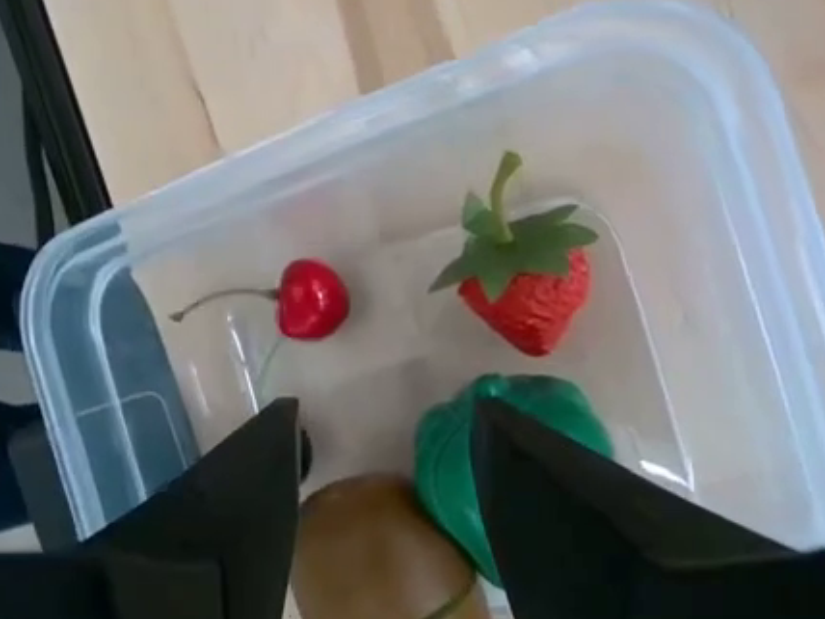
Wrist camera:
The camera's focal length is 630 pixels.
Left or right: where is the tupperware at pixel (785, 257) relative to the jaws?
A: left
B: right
B
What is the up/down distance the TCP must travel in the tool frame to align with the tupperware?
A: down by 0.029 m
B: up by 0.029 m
B
